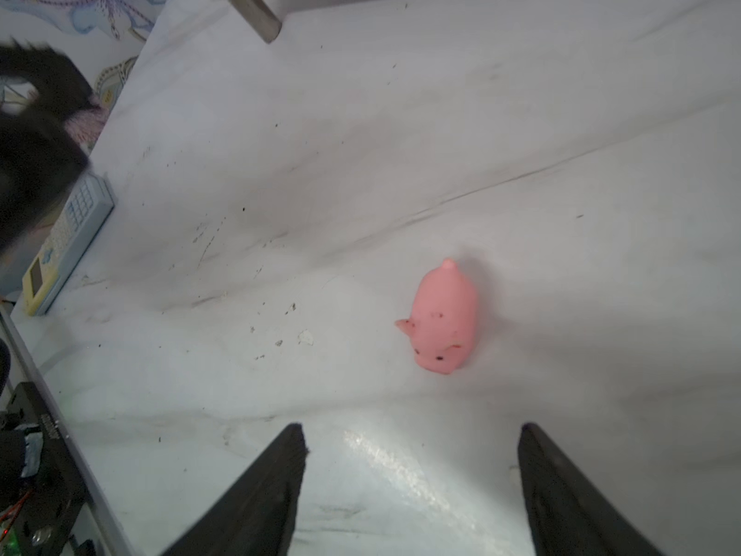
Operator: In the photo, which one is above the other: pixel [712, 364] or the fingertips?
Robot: pixel [712, 364]
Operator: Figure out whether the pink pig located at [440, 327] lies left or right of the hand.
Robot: right
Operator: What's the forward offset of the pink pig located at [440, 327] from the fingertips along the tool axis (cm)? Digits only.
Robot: 5
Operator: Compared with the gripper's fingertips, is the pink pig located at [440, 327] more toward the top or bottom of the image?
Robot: top
